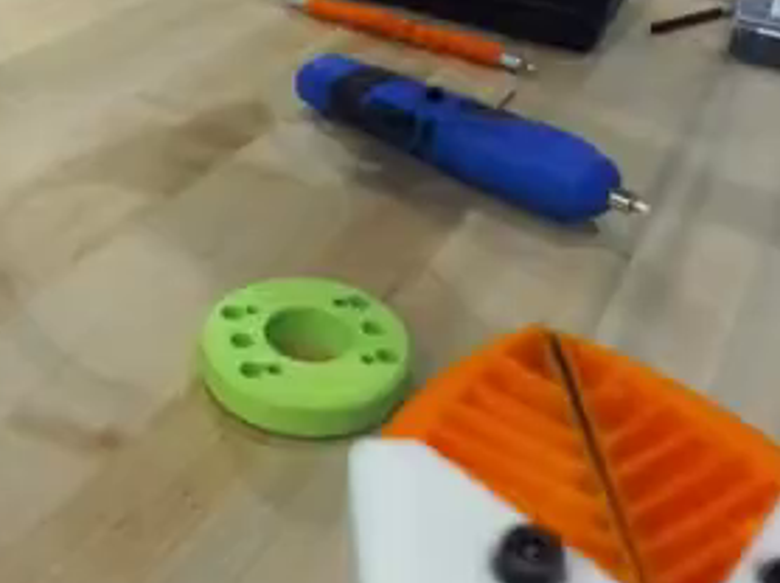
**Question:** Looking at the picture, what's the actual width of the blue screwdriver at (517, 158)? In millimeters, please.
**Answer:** 42mm

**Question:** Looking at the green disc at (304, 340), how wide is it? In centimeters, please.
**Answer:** 8.6cm

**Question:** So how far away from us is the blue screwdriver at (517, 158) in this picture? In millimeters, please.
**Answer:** 550mm

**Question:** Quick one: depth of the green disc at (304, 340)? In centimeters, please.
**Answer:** 44.8cm

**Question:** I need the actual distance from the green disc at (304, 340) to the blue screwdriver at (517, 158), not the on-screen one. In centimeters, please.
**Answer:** 18.0cm

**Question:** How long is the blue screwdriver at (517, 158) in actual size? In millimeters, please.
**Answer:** 222mm

